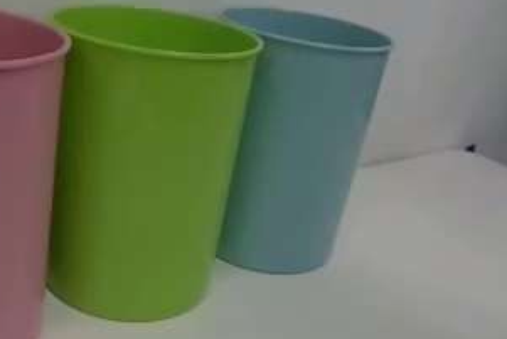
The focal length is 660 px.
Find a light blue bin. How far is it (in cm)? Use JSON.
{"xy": [310, 105], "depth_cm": 56.4}
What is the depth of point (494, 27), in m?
0.993
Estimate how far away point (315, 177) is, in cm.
59.6
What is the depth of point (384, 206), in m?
0.821
